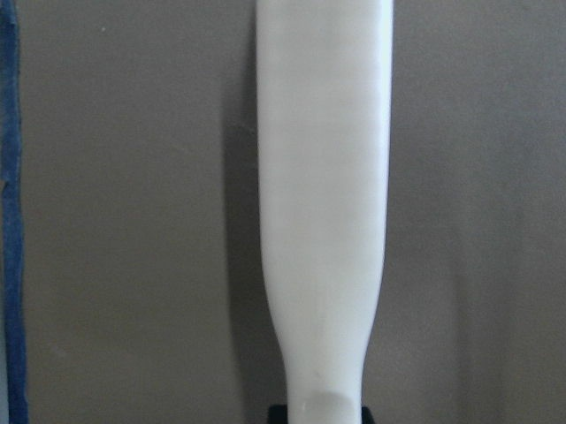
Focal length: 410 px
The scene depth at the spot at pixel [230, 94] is 190 mm.
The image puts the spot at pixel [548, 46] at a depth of 188 mm.
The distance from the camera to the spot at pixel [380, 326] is 194 mm.
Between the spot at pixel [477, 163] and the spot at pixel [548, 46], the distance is 63 mm.
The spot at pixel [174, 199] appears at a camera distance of 192 mm.
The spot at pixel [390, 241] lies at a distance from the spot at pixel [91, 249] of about 141 mm.
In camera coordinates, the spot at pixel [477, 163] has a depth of 191 mm.
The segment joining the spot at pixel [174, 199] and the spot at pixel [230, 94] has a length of 56 mm.
